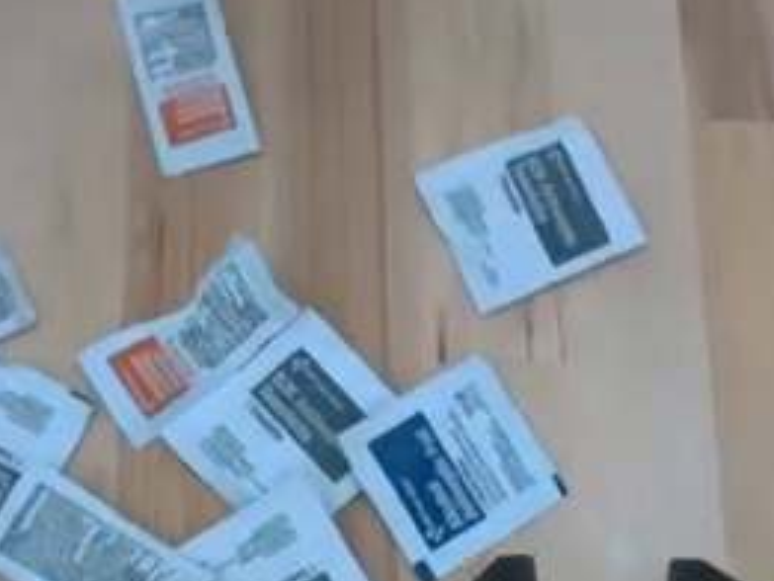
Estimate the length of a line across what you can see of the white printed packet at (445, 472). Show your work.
Physical size ≈ 5.0 cm
Edges: (380, 513), (526, 422)
Apparent size = √((526 − 380)² + (513 − 422)²) = 172 px
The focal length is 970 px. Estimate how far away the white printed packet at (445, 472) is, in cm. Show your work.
Distance from the camera = focal length × physical size ÷ apparent size = 970 × 5.0 ÷ 172 = 28.2 cm
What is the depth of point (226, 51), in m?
0.301
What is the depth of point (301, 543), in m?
0.272
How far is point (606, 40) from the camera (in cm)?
31.2
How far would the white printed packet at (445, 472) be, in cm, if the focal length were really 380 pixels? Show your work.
Distance from the camera = focal length × physical size ÷ apparent size = 380 × 5.0 ÷ 172 = 11.0 cm
